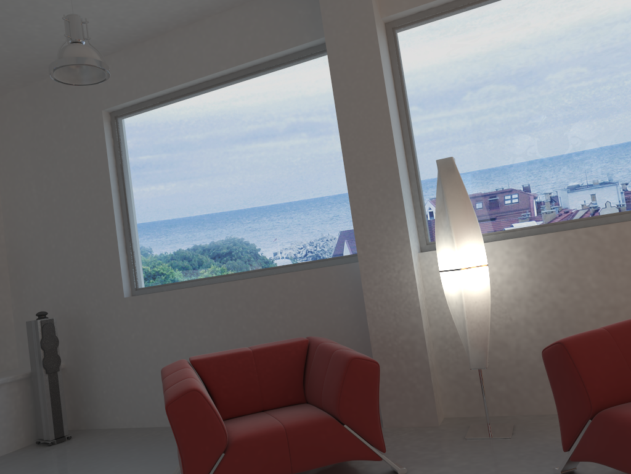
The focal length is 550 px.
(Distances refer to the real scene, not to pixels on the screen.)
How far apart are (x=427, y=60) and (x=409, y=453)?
279cm

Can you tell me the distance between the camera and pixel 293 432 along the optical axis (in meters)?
2.82

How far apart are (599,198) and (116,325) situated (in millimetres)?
4209

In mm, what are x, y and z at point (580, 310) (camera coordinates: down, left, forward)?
(485, -1744, 3602)

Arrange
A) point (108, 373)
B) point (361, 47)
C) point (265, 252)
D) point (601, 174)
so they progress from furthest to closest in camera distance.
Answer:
point (108, 373) > point (265, 252) > point (361, 47) > point (601, 174)

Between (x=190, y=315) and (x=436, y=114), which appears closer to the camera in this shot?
(x=436, y=114)

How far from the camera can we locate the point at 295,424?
2861 millimetres

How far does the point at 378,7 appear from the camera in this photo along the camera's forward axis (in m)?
4.12

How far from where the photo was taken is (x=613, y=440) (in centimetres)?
227

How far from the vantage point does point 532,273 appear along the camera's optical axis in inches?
146

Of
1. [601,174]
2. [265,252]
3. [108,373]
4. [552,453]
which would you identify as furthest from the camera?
[108,373]

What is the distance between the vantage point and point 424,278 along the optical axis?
4007 mm

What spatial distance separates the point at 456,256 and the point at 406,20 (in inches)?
76.3

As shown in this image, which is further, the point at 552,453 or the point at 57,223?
the point at 57,223

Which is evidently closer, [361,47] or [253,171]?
[361,47]

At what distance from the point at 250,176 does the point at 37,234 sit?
246cm

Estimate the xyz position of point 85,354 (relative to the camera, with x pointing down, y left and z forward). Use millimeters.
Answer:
(1136, 2222, 5289)

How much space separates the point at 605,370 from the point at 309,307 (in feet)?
7.62

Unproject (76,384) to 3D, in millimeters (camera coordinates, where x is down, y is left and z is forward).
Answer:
(1434, 2330, 5331)

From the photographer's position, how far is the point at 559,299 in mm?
3653

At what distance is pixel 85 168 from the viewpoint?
17.4 ft

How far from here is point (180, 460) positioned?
3.08 metres

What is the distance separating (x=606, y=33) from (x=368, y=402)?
9.51 feet
